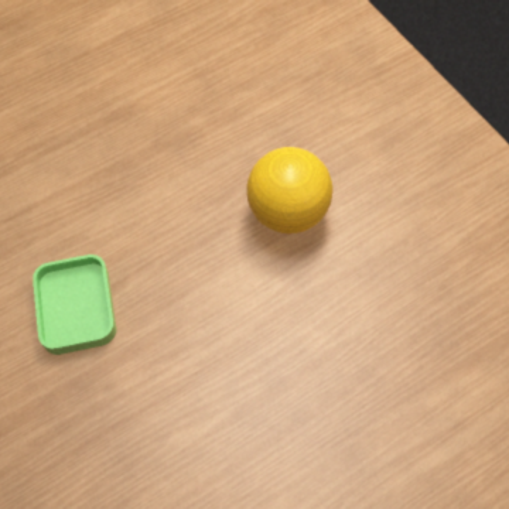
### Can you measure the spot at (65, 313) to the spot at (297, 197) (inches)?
7.7 inches

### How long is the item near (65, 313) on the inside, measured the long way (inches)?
2.6 inches

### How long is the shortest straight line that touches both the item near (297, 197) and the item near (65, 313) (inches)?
4.7 inches

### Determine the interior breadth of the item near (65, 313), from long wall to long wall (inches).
2.0 inches

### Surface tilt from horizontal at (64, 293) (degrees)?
0°

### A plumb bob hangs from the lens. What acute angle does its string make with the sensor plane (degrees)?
62°

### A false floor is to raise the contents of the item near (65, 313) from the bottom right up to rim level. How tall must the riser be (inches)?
0.4 inches

